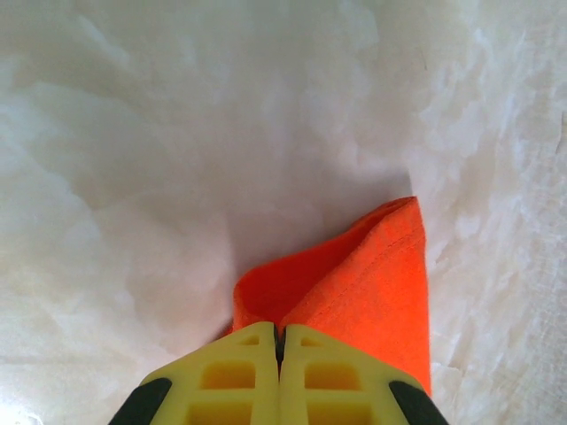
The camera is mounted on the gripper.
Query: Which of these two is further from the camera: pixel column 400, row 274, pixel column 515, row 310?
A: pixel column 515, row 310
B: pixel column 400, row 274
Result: A
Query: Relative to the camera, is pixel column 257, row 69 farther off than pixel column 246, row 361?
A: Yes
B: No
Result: A
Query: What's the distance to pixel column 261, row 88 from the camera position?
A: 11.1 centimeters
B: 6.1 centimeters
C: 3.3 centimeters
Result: A
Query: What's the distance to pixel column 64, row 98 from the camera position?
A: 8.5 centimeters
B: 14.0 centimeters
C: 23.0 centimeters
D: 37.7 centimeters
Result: A
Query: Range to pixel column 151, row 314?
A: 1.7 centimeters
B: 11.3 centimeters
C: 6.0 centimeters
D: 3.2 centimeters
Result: B
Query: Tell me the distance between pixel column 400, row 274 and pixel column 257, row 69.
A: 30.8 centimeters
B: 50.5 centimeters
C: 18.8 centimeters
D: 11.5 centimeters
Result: D
